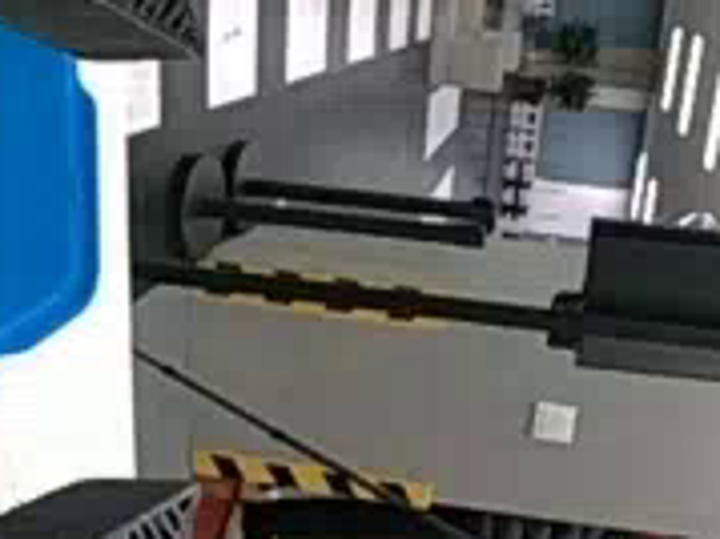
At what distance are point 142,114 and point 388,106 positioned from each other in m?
3.166

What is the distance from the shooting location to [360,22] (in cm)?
446.8

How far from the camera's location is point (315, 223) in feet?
8.699

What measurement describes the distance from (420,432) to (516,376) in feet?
1.206

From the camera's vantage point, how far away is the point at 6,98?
48.4 centimetres

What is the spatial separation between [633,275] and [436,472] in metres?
1.251

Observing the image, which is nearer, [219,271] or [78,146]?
[78,146]

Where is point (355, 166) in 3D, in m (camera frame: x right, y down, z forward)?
(-0.004, -0.550, 4.742)

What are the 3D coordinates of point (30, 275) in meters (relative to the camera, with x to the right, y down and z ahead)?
(-0.175, 0.003, 0.506)

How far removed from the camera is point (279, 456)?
2.901 meters

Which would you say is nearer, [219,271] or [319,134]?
[219,271]

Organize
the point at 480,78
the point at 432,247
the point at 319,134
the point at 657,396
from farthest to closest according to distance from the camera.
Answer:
the point at 480,78 → the point at 319,134 → the point at 432,247 → the point at 657,396

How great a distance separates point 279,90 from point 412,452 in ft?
4.848

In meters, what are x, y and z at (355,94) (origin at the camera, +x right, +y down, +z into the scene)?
(-0.004, -0.901, 4.546)

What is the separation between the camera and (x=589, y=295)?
5.840ft

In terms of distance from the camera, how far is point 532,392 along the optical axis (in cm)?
264.1

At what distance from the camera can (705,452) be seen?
8.396 ft

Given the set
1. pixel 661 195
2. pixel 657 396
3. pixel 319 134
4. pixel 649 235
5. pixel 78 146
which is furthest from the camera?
pixel 661 195

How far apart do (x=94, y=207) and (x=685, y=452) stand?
8.003 ft

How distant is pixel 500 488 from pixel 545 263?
2.586 feet

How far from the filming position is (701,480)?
2.588m

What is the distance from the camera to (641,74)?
346.71 inches
